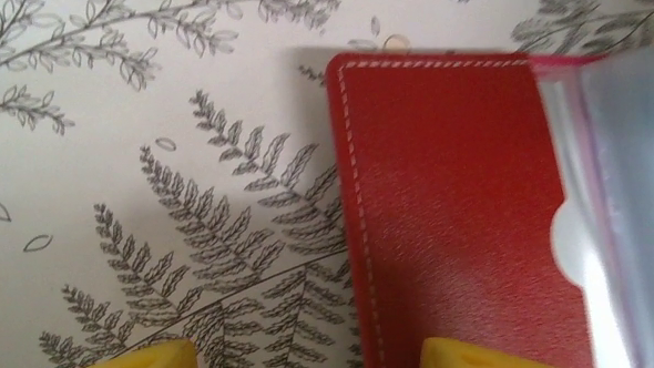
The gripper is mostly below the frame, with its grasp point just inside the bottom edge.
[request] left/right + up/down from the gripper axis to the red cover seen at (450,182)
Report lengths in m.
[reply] Right 0.033 m and up 0.031 m
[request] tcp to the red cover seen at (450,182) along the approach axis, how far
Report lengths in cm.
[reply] 2.4 cm
